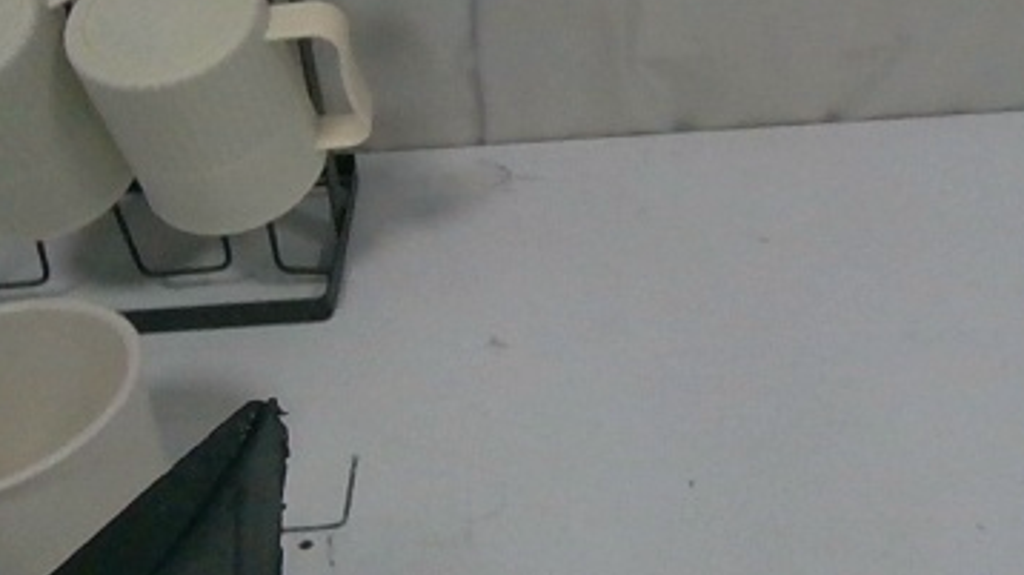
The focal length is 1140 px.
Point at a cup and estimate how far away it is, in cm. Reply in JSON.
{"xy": [181, 50], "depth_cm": 42.2}
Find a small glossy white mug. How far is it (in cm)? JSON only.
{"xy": [1, 430], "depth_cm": 40.5}
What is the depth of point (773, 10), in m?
0.610
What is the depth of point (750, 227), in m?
0.579
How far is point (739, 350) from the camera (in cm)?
49.9
